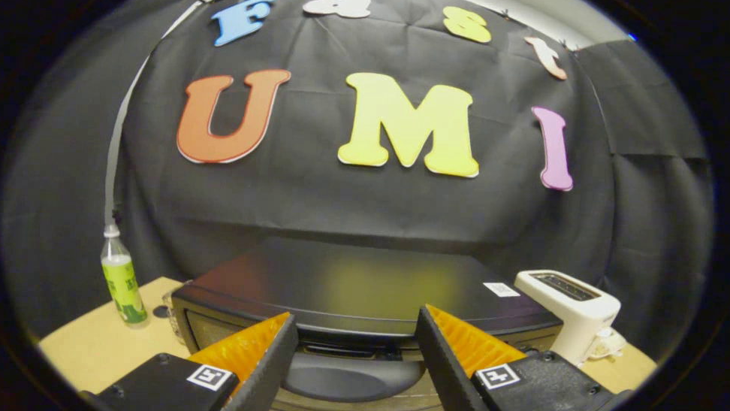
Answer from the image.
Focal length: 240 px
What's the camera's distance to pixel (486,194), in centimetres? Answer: About 62.8 centimetres.
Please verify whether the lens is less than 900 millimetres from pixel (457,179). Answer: Yes.
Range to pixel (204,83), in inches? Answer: Looks like 21.9 inches.
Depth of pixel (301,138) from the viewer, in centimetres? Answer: About 60.2 centimetres from the camera.
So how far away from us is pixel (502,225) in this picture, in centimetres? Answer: Looks like 63.2 centimetres.
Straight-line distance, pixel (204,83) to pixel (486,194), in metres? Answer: Estimated: 0.972 metres.
